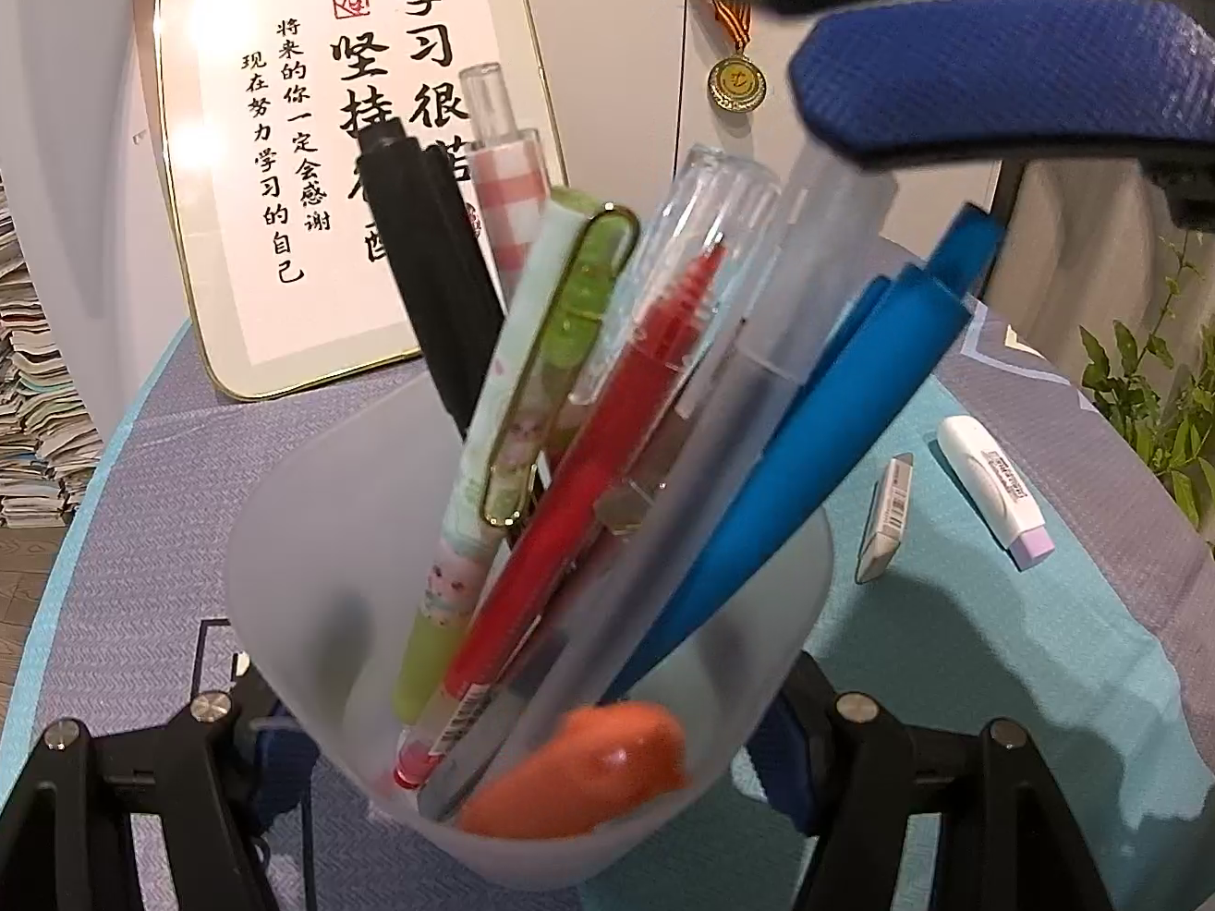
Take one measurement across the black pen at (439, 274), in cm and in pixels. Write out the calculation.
True span ~ 1.3 cm
Opposite edges: (398, 290), (483, 259)
Apparent span = sqrt((483 - 398)**2 + (290 - 259)**2) = 90 px
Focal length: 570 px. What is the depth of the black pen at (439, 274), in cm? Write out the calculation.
Depth = focal length * true span / apparent span = 570 * 1.3 / 90 = 8.2 cm
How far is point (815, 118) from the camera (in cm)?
4.4
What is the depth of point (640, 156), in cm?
54.4
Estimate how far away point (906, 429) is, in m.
0.23
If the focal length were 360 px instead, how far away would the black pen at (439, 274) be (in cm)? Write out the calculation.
Depth = focal length * true span / apparent span = 360 * 1.3 / 90 = 5.2 cm
